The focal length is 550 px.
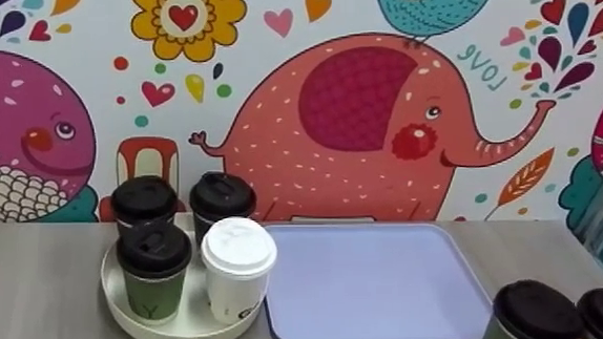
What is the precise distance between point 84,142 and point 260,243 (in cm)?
30.1

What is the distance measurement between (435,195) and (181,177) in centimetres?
40.4

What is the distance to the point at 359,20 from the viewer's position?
72.4cm

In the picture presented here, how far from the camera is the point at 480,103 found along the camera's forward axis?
0.84 m

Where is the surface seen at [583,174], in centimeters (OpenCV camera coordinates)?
(42.5, 0.9, 95.1)

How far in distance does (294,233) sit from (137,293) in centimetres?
28.6

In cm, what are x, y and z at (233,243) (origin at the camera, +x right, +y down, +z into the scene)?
(-8.0, 8.8, 64.2)

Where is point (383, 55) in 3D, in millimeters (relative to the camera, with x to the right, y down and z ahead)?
(103, -149, 760)

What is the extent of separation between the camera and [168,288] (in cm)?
64.2

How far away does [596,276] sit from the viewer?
0.92m

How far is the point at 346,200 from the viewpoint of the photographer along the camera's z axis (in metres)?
0.90

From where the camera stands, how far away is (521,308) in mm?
648

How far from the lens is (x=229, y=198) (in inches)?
27.70

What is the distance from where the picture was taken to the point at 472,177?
0.92 m

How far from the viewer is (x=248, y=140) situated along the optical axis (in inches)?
31.27

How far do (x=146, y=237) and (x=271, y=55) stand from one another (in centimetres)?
29.0
